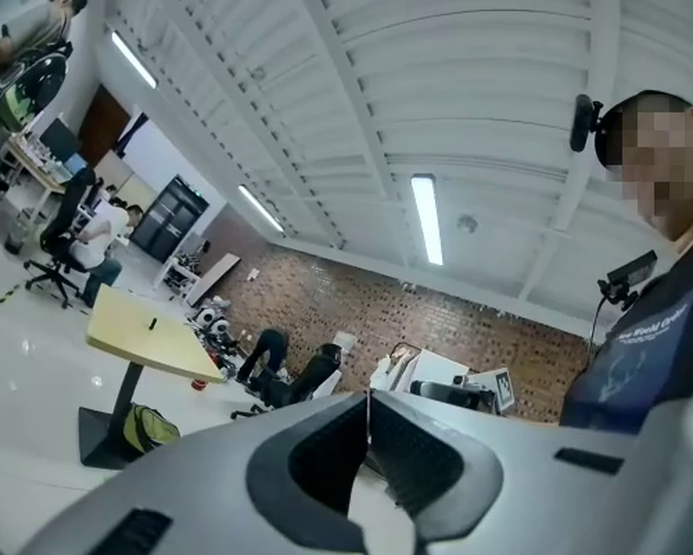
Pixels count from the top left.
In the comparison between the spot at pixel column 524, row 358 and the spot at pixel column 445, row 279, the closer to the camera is the spot at pixel column 524, row 358.
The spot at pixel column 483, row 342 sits two hundred twenty-one centimetres from the camera.
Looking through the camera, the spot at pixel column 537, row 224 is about one hundred fifty-four centimetres away.
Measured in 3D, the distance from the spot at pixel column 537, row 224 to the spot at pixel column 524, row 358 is one hundred fifty-five centimetres.
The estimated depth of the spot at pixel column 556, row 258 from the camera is one hundred sixty-two centimetres.
